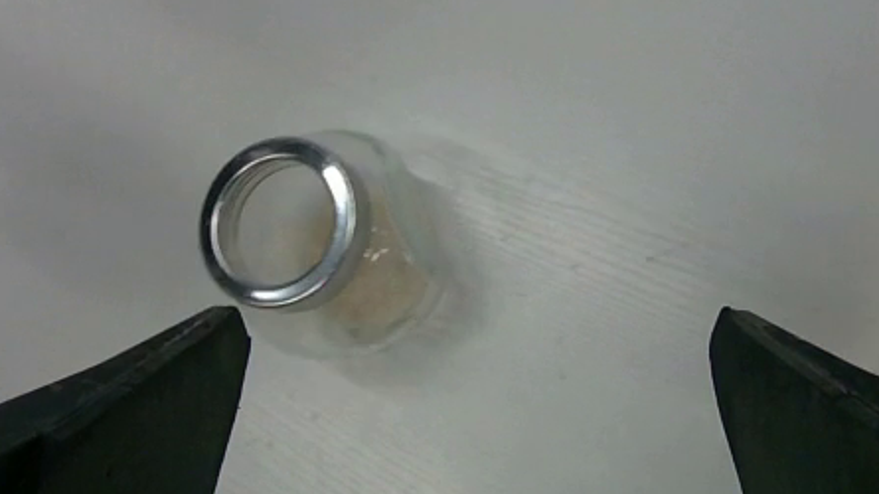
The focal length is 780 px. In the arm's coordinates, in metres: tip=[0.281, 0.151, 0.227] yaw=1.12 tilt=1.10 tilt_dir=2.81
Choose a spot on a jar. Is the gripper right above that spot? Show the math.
Jar: pixel (332, 251)
Spot straight below the gripper: (595, 367)
Error right in the picture ≈ -0.086 m
Error up in the picture ≈ 0.040 m
Picture right, in the arm's axes = (cos(yaw), sin(yaw)) = (cos(1.12), sin(1.12)) = (0.436, 0.900)
Picture up, in the arm's axes = (-sin(yaw), cos(yaw)) = (-0.900, 0.436)
Move = error right × picture right + error up × picture up = -0.086 × (0.436, 0.900) + 0.040 × (-0.900, 0.436) = (-0.073, -0.060) m
Goal = tip + move = (0.281, 0.151) + (-0.073, -0.060) = (0.208, 0.091) m
Distance to move = √((-0.073)² + (-0.060)²) = 0.094 m
Lined up (within 0.02 m)? 0.094 ≥ 0.02, so no
